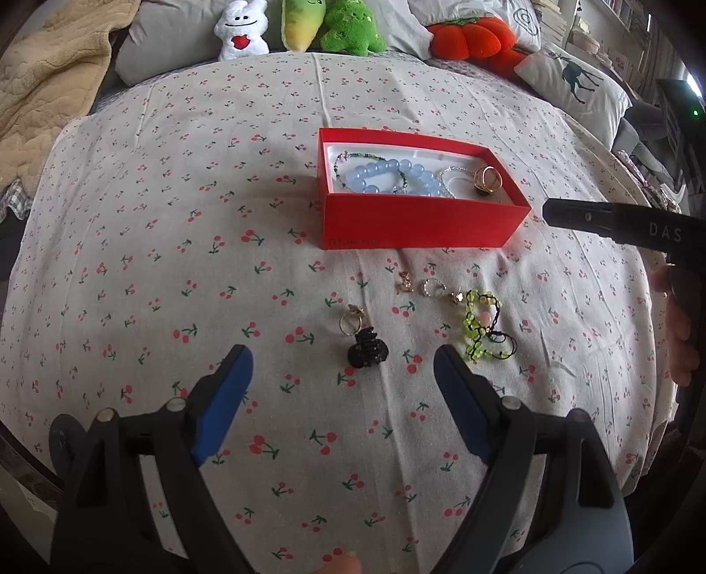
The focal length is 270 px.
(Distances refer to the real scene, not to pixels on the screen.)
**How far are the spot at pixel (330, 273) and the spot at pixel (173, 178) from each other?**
21.0 centimetres.

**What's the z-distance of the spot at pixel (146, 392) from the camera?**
13.6 centimetres.

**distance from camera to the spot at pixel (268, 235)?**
20.4 centimetres.

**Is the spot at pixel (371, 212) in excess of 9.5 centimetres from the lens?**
Yes.

